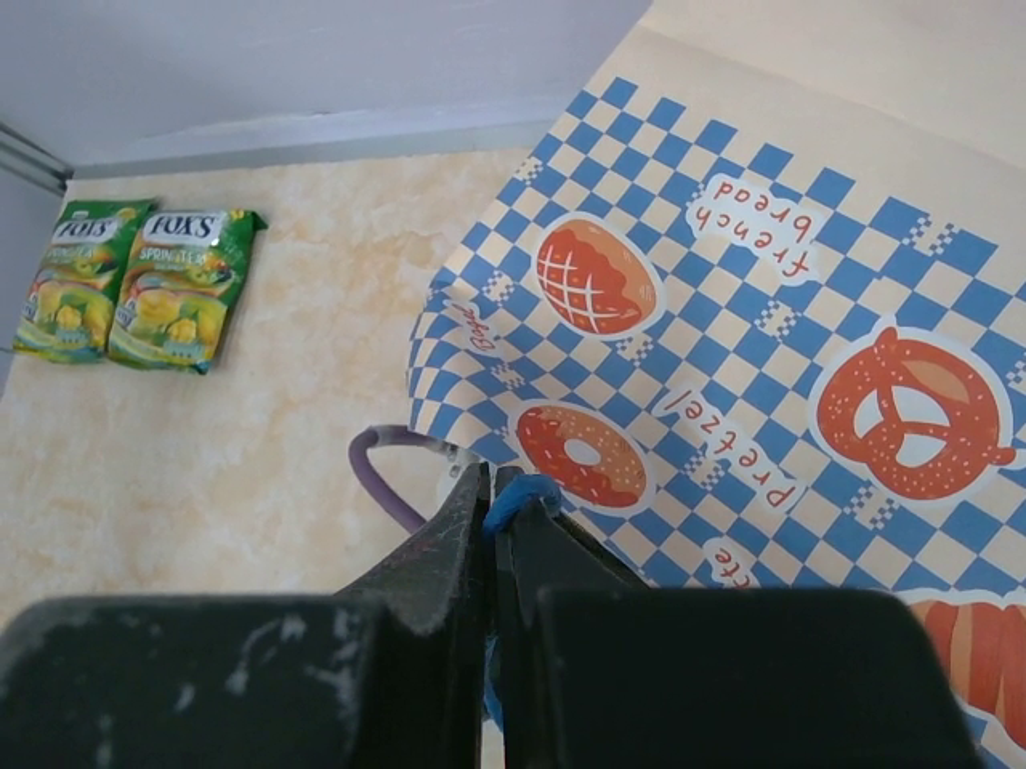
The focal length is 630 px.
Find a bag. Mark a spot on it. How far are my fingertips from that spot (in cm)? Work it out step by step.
Where the fingertips would meet: at (496, 475), depth ~ 14.9 cm
Bag: at (72, 295), depth ~ 56.4 cm
Forward = object depth - fingertip depth = 56.4 - 14.9 = 41.5 cm
Right of the fingertips ~ -39.5 cm
Down from the fingertips ~ -10.6 cm
Distance = sqrt(forward**2 + right**2 + down**2) = sqrt(41.5**2 + (-39.5)**2 + (-10.6)**2) = 58.3 cm
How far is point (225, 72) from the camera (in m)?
0.50
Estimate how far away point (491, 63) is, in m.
0.44
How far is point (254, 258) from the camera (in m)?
0.53
